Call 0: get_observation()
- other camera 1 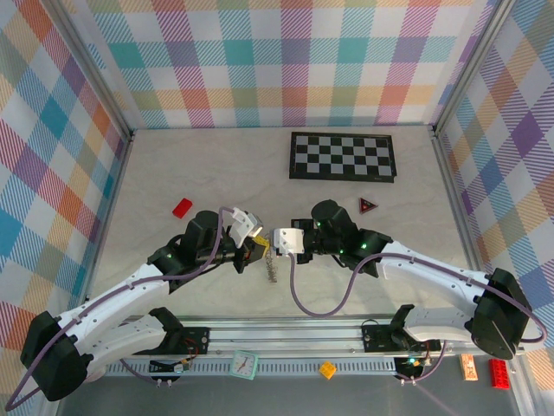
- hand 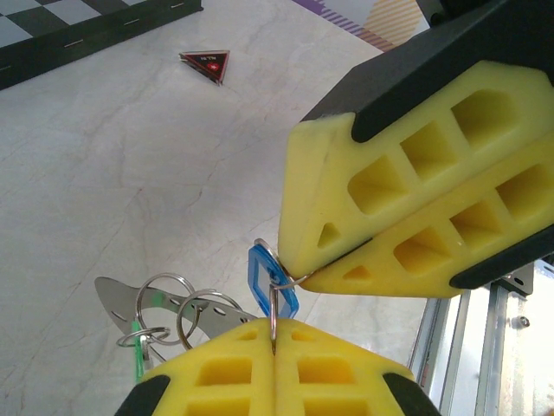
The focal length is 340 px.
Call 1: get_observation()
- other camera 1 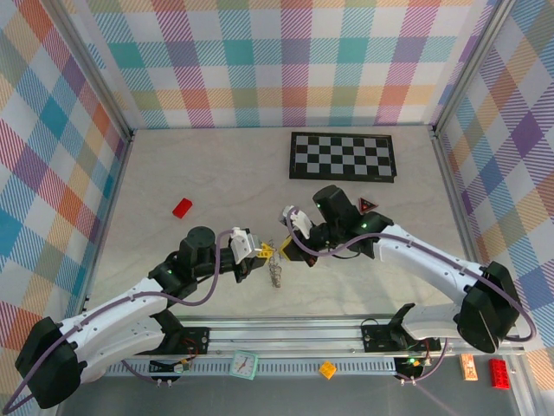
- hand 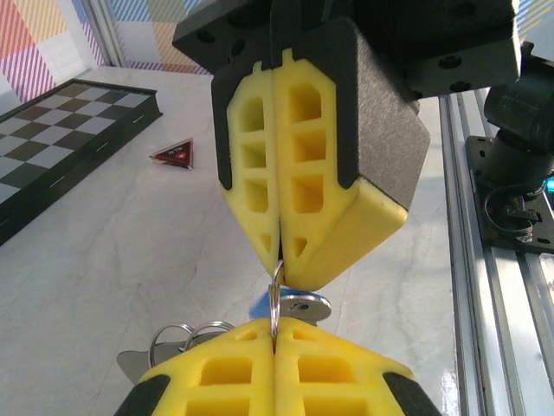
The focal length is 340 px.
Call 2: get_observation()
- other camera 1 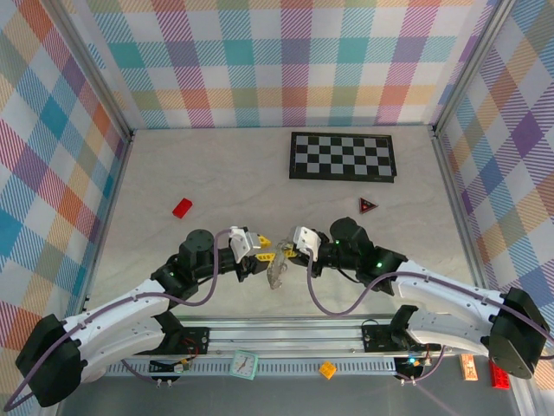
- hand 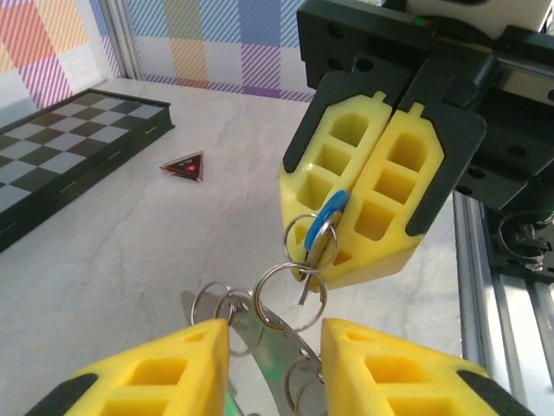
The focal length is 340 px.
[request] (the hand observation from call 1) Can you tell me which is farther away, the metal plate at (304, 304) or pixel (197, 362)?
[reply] the metal plate at (304, 304)
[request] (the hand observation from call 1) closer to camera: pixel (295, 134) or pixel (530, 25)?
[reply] pixel (295, 134)
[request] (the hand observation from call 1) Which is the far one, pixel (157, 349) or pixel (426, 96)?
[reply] pixel (157, 349)
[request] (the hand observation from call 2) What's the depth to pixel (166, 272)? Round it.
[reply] approx. 34 cm
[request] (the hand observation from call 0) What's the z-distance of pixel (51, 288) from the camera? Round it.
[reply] approx. 24 cm
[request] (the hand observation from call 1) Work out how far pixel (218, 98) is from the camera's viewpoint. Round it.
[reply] approx. 11 cm
